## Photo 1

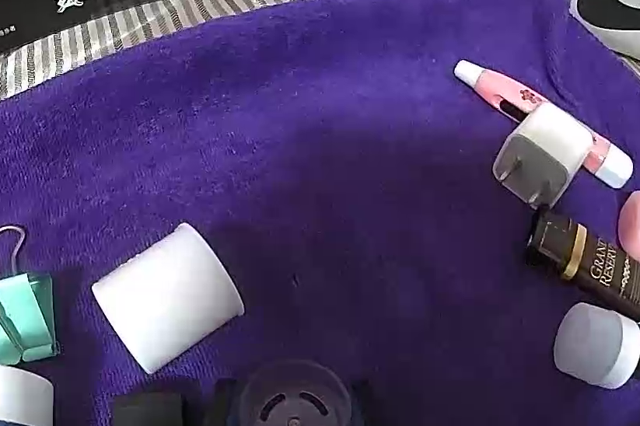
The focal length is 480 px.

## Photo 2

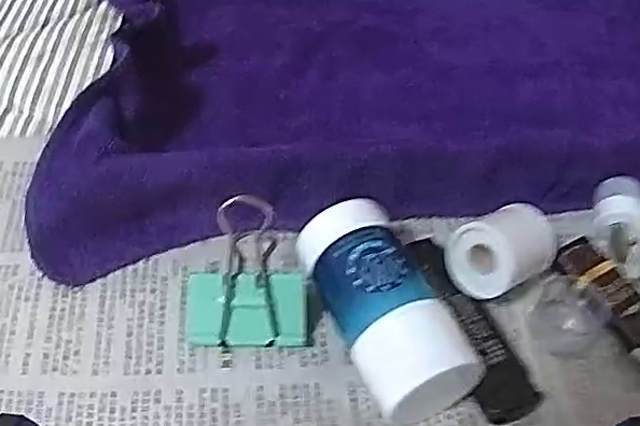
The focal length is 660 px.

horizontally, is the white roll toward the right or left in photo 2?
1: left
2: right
2
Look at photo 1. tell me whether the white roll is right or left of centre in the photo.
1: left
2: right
1
